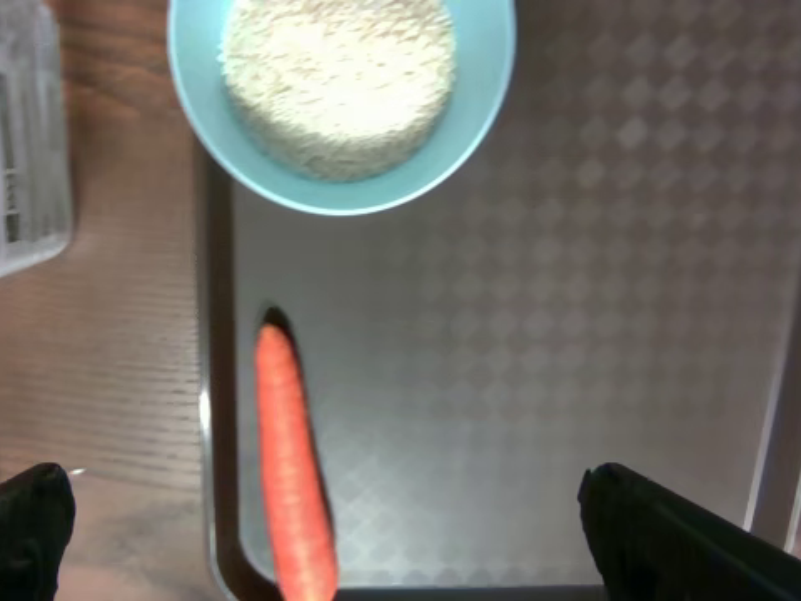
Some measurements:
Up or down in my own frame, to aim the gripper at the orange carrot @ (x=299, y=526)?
down

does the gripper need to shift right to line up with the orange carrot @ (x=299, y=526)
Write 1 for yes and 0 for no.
0

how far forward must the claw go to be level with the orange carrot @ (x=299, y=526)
4.2 in

